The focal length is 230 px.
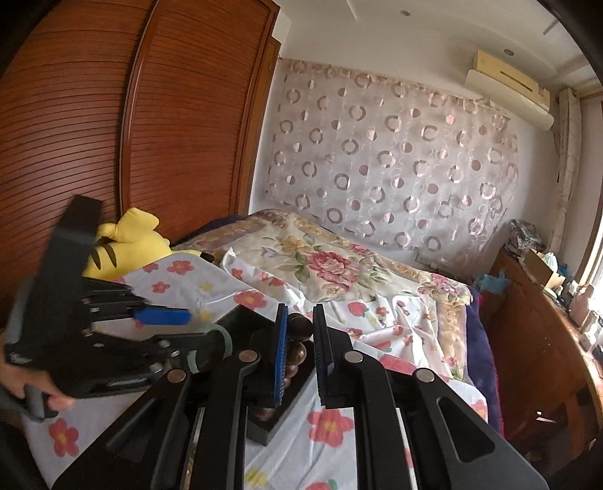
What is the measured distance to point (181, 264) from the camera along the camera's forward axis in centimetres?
44.2

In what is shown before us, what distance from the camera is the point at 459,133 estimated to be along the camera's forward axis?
1363 millimetres

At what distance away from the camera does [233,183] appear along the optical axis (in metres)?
1.288

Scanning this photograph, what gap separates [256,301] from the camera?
15.40 inches

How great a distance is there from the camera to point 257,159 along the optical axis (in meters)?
2.210

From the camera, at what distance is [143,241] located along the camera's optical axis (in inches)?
24.41

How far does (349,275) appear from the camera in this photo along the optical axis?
1.078 metres

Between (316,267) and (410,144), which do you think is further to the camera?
(410,144)

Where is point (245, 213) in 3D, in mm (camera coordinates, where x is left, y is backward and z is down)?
(544, -2235, -407)

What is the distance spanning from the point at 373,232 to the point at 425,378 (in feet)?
6.767

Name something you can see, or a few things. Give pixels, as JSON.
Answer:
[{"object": "dark bead bracelet", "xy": [300, 326]}, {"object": "wardrobe", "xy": [113, 113]}, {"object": "bangle", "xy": [222, 339]}]

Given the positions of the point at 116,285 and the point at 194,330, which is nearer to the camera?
the point at 116,285

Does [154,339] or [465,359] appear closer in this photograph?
[154,339]

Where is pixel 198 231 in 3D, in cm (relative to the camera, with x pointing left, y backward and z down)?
(52.8, -111.8, -11.5)

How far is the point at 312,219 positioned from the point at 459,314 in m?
1.590

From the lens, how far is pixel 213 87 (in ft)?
2.679

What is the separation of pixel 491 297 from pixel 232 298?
1.757 metres

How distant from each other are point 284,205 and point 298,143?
62.8 centimetres
